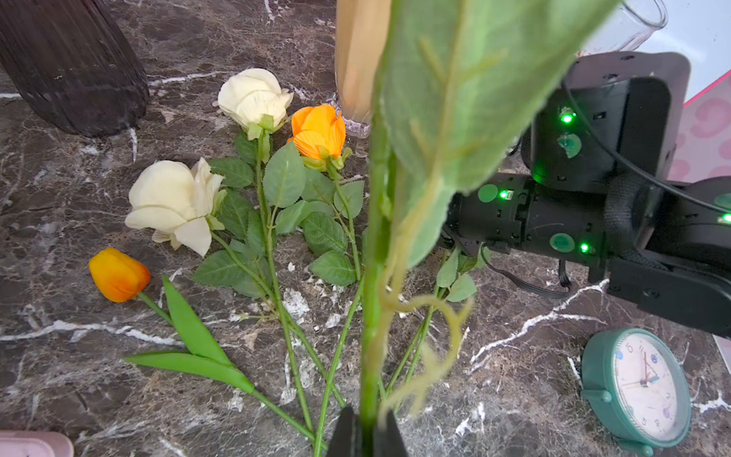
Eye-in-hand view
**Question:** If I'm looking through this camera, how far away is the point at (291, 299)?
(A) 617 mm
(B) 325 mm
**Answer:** B

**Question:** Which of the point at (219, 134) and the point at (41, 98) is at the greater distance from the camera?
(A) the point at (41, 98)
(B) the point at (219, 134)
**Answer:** B

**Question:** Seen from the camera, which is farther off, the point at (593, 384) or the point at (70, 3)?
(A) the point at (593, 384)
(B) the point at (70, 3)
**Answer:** A

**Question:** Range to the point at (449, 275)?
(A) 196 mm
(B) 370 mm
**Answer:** B

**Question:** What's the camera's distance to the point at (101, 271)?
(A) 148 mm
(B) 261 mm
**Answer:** B

